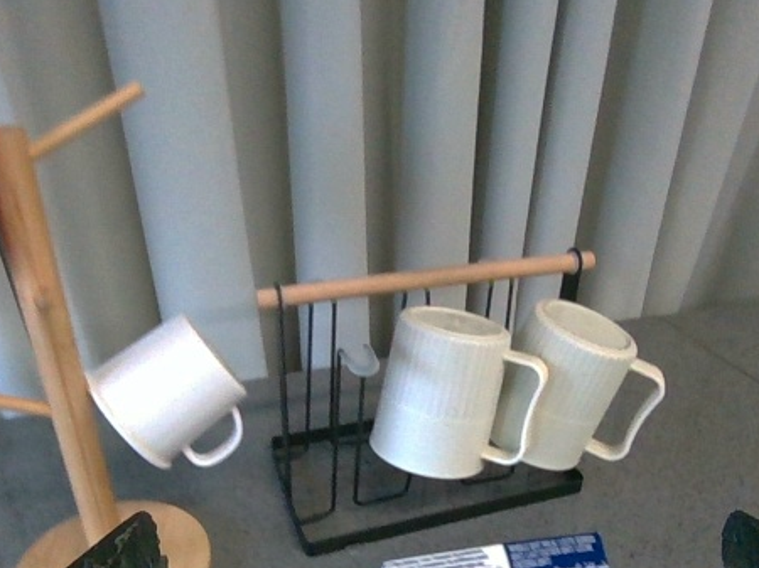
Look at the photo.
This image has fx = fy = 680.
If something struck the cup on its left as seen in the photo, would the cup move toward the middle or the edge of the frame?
the middle
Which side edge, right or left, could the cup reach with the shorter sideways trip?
left
